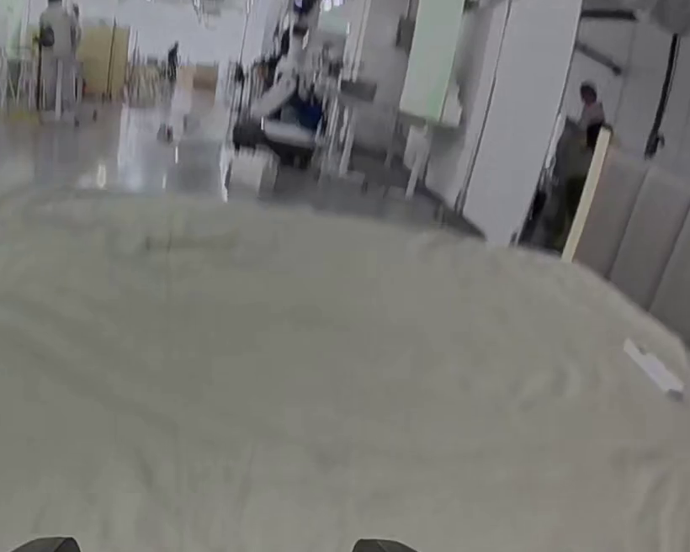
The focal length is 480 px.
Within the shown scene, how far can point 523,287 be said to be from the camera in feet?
3.177

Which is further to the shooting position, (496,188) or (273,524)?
(496,188)

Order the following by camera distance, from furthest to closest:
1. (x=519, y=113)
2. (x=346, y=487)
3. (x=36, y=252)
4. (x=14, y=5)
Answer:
1. (x=14, y=5)
2. (x=519, y=113)
3. (x=36, y=252)
4. (x=346, y=487)

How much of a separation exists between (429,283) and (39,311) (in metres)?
0.603

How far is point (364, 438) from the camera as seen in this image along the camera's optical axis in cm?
40.6

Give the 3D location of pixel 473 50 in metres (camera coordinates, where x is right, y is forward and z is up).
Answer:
(1.196, 3.896, 1.946)

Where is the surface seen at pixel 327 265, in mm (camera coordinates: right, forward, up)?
(-27, 780, 17)

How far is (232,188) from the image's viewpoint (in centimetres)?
314.6

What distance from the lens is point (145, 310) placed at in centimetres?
50.2

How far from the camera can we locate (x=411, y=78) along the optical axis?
177.34 inches

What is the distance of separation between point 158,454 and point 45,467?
8.5cm

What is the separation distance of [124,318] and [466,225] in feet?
11.712

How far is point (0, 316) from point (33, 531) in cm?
28.1

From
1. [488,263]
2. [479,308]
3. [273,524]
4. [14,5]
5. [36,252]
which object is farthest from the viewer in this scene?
[14,5]

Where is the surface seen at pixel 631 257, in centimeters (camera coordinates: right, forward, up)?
(75.5, 114.2, 6.7)

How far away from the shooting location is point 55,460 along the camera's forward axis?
275 mm

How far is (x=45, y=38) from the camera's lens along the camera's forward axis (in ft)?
15.143

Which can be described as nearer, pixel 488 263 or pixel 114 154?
pixel 488 263

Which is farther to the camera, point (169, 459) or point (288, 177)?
point (288, 177)

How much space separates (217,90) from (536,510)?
6676mm

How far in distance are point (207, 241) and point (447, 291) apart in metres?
0.407

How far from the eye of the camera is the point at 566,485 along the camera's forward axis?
42.1 centimetres

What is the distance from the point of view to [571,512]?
1.269 ft
